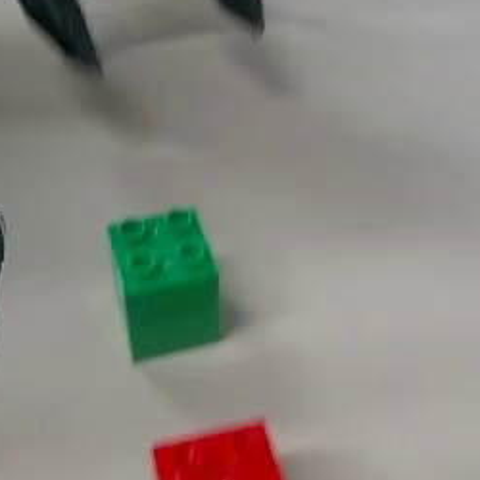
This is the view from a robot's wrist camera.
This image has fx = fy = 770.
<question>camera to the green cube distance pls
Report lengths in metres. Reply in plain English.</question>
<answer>Its depth is about 0.233 m.</answer>
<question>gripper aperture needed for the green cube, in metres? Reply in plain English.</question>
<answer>Maybe 0.031 m.</answer>
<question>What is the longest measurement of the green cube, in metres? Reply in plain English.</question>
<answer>Approximately 0.044 m.</answer>
